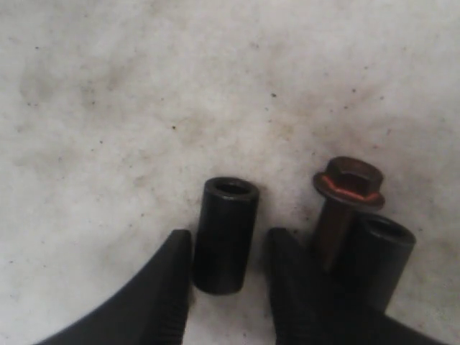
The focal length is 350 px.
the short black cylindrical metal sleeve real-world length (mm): 36
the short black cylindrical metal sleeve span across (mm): 17
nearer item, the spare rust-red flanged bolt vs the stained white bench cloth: spare rust-red flanged bolt
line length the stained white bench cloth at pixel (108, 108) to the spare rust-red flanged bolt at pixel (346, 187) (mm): 78
